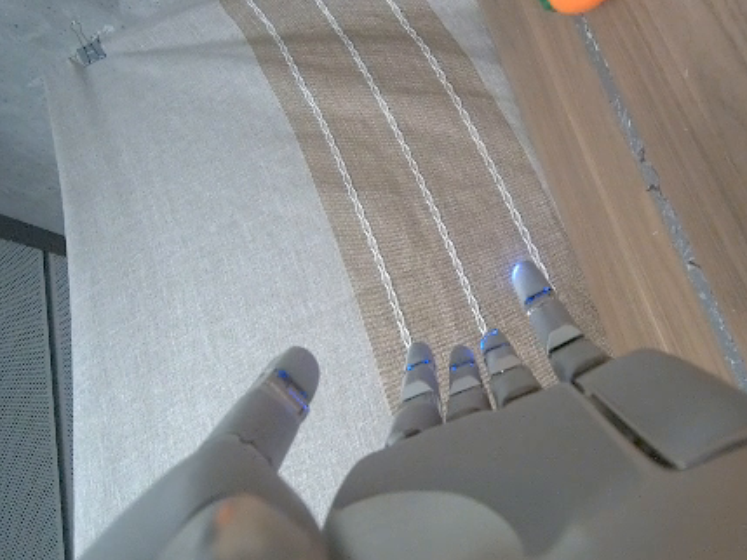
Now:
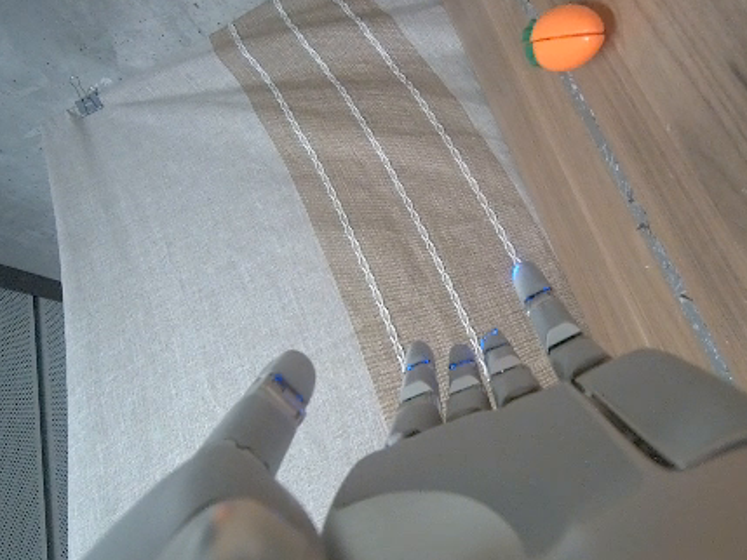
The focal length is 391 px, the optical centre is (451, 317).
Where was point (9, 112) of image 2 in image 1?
[12, 58]
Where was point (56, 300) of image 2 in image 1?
[63, 254]
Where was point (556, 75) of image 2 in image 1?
[570, 22]
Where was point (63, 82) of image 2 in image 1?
[64, 28]
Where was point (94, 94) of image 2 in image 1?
[97, 42]
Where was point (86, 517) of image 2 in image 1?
[90, 465]
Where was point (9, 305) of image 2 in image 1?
[20, 255]
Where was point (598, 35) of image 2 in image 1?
out of view
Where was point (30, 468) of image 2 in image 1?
[42, 418]
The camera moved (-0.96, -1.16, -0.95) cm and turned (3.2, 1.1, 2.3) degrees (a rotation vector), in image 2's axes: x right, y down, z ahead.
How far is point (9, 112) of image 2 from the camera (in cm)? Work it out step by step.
Match in image 1: (12, 58)
Lens distortion: small, but non-square pixels can throw off triangulation
Depth ≈ 88.9 cm
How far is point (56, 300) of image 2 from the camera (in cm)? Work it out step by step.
Match in image 1: (63, 254)
Lens distortion: small
Corrected for the turn = (63, 254) rotated by (-3.2, -1.1, -2.3) degrees = (49, 291)
Parallax in y = 291 - 300 = -9 px, too small to triangulate
Depth ≈ 137.8 cm
